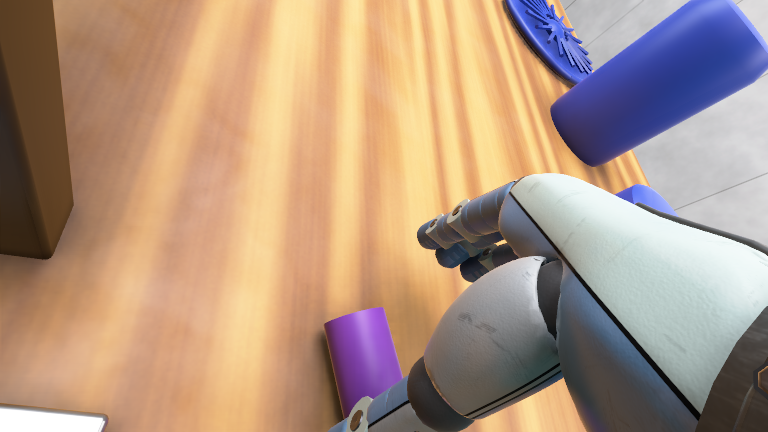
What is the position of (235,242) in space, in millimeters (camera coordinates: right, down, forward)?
(-66, 12, 165)

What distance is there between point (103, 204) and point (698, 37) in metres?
0.481

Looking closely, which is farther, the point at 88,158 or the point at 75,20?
the point at 75,20

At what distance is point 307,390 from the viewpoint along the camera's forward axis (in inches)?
6.07

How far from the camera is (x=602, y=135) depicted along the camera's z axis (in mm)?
423

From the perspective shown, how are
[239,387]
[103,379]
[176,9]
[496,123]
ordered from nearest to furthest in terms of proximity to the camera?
[103,379] → [239,387] → [176,9] → [496,123]

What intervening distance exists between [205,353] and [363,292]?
7.8 centimetres

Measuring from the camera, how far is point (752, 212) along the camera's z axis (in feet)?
3.634

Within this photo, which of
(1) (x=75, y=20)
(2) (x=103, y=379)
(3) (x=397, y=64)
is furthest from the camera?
(3) (x=397, y=64)

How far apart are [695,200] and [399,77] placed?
4.564 ft

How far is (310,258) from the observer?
182mm

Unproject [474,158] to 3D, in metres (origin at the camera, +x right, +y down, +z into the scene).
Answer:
(0.077, -0.049, 0.313)

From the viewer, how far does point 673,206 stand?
4.208ft

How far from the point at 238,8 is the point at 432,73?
0.173 m

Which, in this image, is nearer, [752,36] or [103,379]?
[103,379]

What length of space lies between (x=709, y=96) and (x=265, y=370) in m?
0.468

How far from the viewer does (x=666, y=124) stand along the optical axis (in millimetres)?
399

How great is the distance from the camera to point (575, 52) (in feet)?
1.917

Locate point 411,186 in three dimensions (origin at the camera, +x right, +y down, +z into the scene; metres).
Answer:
(0.019, -0.020, 0.250)

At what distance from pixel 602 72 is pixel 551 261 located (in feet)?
1.429

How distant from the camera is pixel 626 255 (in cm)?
6.0

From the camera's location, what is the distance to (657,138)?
1377 mm

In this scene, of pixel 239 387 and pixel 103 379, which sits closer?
pixel 103 379
